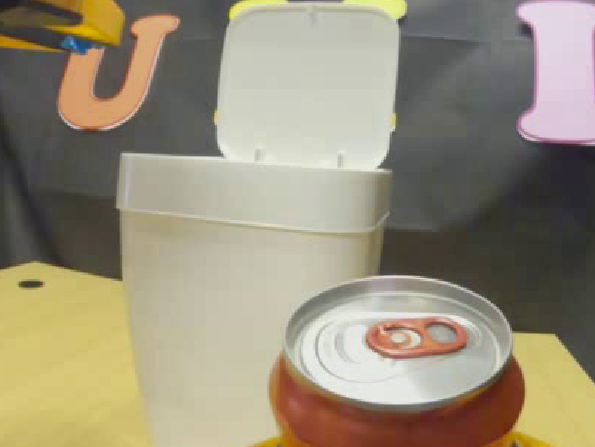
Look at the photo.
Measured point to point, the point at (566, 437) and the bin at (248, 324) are 36.8 centimeters apart.
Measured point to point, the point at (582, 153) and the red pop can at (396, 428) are 74.7 centimeters apart.
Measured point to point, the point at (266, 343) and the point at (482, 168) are 55.3 centimeters apart.
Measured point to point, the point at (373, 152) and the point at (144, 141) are 62.1 centimeters apart.
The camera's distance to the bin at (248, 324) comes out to 33.6 centimeters.
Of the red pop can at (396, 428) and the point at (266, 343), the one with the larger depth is the point at (266, 343).
